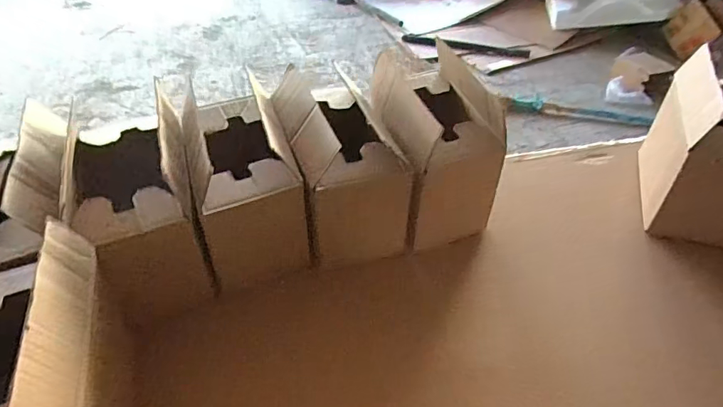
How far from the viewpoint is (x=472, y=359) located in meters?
0.700

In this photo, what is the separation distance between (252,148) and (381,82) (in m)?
0.218

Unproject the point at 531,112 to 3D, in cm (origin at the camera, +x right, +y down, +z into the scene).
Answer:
(91.5, -49.1, 265.0)

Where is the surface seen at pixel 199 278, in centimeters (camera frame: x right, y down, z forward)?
(-22.4, 10.4, 68.3)

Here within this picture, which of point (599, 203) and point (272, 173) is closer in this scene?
point (272, 173)

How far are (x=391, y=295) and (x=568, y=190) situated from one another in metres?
0.388

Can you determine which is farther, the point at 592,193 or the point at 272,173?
the point at 592,193

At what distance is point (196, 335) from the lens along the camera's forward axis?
0.674m

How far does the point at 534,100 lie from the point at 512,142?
0.371 meters

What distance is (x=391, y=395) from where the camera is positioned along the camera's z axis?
0.713 m

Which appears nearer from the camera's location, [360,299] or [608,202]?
[360,299]

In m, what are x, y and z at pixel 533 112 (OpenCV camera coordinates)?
(0.921, -0.486, 2.644)

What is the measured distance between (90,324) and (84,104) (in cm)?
248.4

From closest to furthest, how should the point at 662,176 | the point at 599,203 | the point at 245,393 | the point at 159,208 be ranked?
the point at 159,208 → the point at 245,393 → the point at 662,176 → the point at 599,203

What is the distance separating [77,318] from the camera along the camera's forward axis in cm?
44.2

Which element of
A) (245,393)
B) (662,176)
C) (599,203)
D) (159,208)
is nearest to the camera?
(159,208)

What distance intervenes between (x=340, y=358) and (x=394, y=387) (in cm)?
8.8

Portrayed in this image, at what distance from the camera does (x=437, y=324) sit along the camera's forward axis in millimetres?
723

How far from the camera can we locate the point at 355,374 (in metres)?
0.723

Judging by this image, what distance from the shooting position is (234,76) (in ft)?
9.214

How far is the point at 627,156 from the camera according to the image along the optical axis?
36.36 inches

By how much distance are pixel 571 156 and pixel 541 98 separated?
1861 mm

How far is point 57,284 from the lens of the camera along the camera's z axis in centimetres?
44.0
